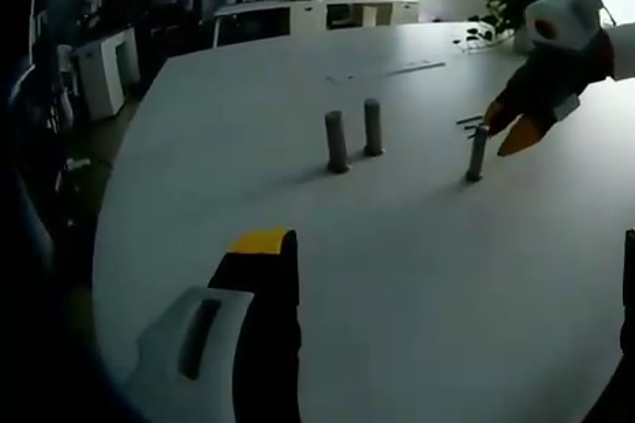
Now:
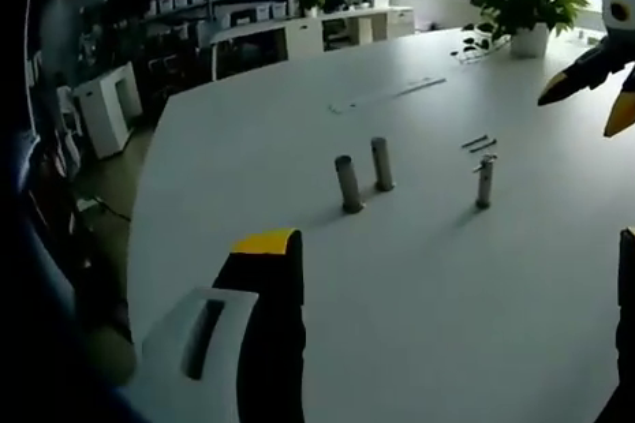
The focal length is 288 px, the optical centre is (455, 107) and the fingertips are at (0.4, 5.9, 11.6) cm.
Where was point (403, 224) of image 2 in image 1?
[391, 189]
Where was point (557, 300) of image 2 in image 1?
[548, 280]
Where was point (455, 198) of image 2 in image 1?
[446, 168]
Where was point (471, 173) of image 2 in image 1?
[464, 147]
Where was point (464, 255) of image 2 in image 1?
[451, 224]
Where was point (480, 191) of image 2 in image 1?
[471, 164]
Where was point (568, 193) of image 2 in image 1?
[563, 175]
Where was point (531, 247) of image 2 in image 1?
[522, 223]
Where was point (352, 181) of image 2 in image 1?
[341, 143]
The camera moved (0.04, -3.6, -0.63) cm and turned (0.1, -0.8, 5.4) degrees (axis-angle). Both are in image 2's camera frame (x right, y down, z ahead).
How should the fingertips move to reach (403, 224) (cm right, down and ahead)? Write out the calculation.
Same point in image 1: (391, 189)
Lens distortion: too large to triangulate
Estimated depth ≈ 28.6 cm
Right of the camera ≈ -5.5 cm
Down from the camera ≈ 12.5 cm
Offset = (right, down, depth) − fingertips = (-5.5, 12.5, 28.6) − (0.4, 5.9, 11.6) = (-5.9, 6.6, 17.0) cm
Would the fingertips close on that exact spot? no
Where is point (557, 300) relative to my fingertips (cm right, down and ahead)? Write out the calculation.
Same point in image 1: (548, 280)
Lens distortion: too large to triangulate
Estimated depth ≈ 19.6 cm
Right of the camera ≈ 8.9 cm
Down from the camera ≈ 16.7 cm
Offset = (right, down, depth) − fingertips = (8.9, 16.7, 19.6) − (0.4, 5.9, 11.6) = (8.5, 10.8, 8.0) cm
Would the fingertips close on that exact spot? no
